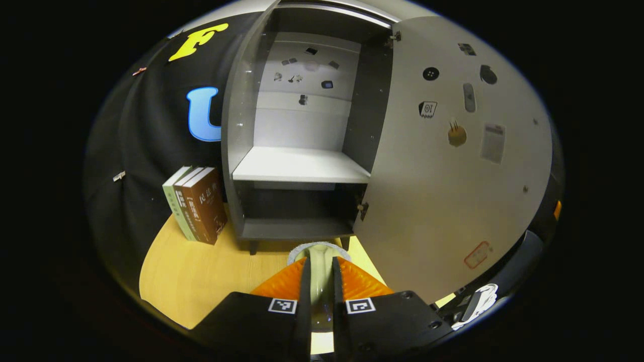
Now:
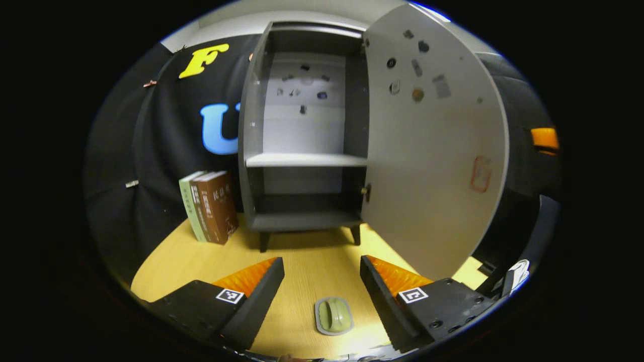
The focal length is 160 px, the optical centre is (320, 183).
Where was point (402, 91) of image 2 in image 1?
[436, 118]
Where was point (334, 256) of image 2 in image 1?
hidden
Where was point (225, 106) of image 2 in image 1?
[215, 90]
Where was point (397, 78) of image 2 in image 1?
[434, 98]
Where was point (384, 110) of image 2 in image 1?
[403, 128]
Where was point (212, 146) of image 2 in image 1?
[198, 132]
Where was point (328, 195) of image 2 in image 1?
[320, 196]
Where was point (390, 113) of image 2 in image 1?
[410, 135]
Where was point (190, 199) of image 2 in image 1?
[176, 203]
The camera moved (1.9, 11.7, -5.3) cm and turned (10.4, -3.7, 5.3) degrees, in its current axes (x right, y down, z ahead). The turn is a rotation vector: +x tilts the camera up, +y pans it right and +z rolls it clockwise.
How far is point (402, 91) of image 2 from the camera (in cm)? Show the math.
Match in image 1: (436, 118)
Lens distortion: too large to triangulate
Depth ≈ 26.7 cm
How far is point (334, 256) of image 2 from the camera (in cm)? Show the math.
Match in image 1: hidden, so can't triangulate
Depth ≈ 47.9 cm
